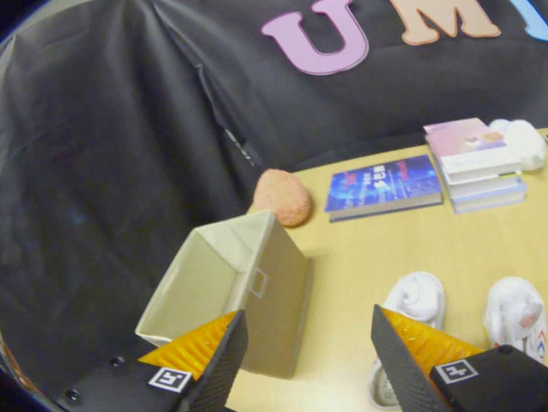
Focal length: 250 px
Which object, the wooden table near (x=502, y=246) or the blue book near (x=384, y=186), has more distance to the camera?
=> The blue book
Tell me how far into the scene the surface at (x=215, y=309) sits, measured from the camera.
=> ~17.3 inches
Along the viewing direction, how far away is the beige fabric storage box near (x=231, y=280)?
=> ~19.6 inches
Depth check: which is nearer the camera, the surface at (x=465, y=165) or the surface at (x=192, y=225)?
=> The surface at (x=465, y=165)
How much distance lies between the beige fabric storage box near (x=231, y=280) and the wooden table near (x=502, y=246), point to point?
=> ~20.4 inches
